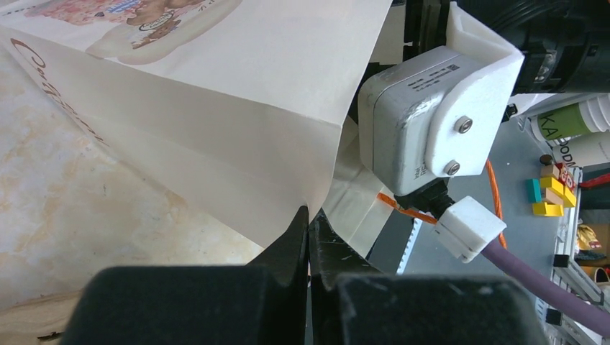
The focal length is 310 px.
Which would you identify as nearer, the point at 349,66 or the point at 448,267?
the point at 349,66

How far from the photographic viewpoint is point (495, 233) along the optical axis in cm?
11.2

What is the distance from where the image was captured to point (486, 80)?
9.3cm

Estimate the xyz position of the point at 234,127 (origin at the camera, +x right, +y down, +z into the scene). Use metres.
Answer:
(-0.032, -0.019, 0.132)

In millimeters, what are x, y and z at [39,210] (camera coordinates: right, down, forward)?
(-228, 32, 259)

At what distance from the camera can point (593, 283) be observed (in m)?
0.685

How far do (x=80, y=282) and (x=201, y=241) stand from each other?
105 millimetres

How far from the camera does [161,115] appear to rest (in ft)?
0.524

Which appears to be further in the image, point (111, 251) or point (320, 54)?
point (111, 251)

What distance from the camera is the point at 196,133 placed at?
151mm

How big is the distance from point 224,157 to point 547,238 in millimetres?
781

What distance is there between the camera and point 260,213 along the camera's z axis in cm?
16.7

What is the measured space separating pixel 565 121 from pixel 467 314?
2.750 feet

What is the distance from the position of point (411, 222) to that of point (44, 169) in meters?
0.441

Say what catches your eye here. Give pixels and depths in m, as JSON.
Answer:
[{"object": "bag", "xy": [237, 108], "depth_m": 0.123}]

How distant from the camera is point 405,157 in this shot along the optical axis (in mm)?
101

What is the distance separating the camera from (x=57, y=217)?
264mm

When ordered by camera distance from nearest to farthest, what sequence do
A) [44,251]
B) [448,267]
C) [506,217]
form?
[44,251] < [448,267] < [506,217]
